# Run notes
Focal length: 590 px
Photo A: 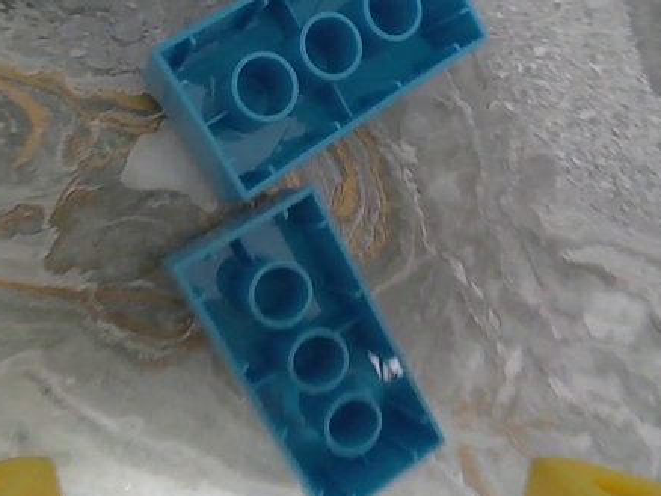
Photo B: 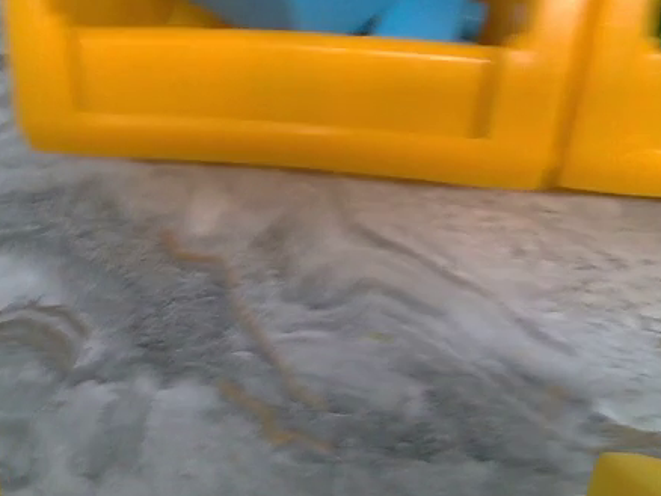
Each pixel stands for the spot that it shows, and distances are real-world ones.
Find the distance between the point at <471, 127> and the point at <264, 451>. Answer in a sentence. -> Measured in 3D, the distance from the point at <471, 127> to the point at <264, 451> is 3.2 inches.
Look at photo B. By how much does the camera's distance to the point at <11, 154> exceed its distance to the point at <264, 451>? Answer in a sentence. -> The camera's distance to the point at <11, 154> is greater than its distance to the point at <264, 451> by 1.7 inches.
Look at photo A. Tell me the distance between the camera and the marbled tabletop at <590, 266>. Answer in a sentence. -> The marbled tabletop at <590, 266> has a depth from the camera of 6.9 inches.
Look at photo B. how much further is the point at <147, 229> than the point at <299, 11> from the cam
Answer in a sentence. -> How much farther the point at <147, 229> is than the point at <299, 11> from the camera: 0.9 inches.
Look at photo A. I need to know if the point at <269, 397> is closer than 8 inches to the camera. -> yes
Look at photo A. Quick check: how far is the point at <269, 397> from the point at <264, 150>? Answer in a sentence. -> The Euclidean distance from the point at <269, 397> to the point at <264, 150> measures 2.0 inches.
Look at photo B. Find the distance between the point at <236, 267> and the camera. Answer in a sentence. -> Seen from the camera, the point at <236, 267> lies at a depth of 5.8 inches.
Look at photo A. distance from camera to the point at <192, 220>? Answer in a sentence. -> From the look of it, the point at <192, 220> is 5.1 inches from the camera.
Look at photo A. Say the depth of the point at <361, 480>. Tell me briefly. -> The depth of the point at <361, 480> is 4.9 inches.
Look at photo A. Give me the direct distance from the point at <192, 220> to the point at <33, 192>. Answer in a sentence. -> In the real scene, the point at <192, 220> and the point at <33, 192> are separated by 1.3 inches, point to point.
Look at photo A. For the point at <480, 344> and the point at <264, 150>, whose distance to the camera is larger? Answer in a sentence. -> Of the point at <480, 344> and the point at <264, 150>, the more distant from the viewpoint is the point at <480, 344>.
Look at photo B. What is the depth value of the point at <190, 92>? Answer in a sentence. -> Measured from the camera, the point at <190, 92> is 5.0 inches away.
